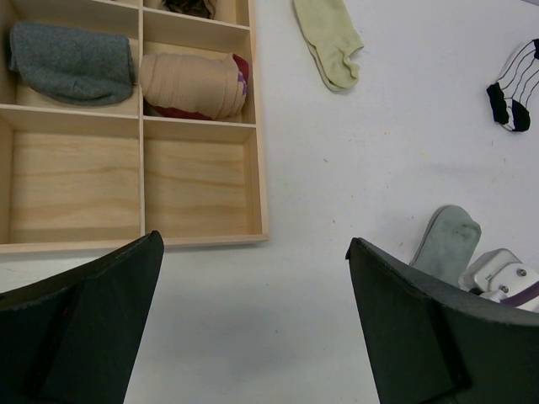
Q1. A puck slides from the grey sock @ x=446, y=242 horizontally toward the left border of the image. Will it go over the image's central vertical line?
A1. Yes

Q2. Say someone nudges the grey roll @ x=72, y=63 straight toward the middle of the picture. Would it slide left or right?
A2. Right

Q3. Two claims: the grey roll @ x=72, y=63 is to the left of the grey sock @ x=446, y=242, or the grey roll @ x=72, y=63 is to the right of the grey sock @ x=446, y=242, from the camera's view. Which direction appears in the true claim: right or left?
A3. Left

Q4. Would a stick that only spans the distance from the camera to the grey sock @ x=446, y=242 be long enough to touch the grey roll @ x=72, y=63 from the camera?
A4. Yes

